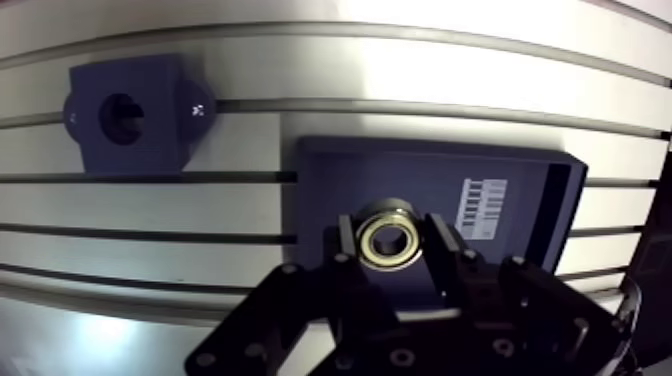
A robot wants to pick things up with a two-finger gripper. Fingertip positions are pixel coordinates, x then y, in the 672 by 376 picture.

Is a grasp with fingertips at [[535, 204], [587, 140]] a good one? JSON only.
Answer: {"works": false, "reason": "slips"}

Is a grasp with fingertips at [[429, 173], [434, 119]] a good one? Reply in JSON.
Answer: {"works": true}

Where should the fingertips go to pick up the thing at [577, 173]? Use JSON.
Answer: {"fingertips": [[454, 166], [458, 130]]}

